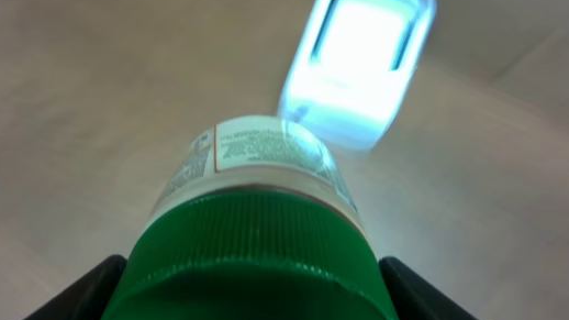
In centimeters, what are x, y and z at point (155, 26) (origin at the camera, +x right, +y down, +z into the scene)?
(-14.0, -14.4, 37.0)

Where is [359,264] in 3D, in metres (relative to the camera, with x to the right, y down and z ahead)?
(0.015, 0.022, 0.076)

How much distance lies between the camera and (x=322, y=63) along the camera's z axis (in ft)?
0.945

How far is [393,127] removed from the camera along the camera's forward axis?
1.150ft

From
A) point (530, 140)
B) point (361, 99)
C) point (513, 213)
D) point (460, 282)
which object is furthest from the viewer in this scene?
point (530, 140)

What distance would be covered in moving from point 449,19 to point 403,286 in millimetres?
321

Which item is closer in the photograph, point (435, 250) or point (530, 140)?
point (435, 250)

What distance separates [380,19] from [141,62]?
236 millimetres

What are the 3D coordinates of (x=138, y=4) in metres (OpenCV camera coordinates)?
(-0.163, -0.173, 0.378)

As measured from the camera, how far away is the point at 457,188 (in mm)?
336

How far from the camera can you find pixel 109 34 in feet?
1.193

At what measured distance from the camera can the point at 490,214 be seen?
330mm

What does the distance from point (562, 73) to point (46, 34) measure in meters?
0.501

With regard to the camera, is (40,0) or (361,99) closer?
(361,99)

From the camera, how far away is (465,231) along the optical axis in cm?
32.5

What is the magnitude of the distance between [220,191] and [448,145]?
315 mm

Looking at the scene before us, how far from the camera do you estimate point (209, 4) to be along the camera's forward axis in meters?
0.382

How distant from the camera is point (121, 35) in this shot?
364 mm

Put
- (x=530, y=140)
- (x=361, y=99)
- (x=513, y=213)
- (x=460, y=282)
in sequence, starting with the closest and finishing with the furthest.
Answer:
(x=361, y=99) → (x=460, y=282) → (x=513, y=213) → (x=530, y=140)

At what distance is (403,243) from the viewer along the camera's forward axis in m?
0.318

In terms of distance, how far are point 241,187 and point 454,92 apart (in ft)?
1.122

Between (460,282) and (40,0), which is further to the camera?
(40,0)
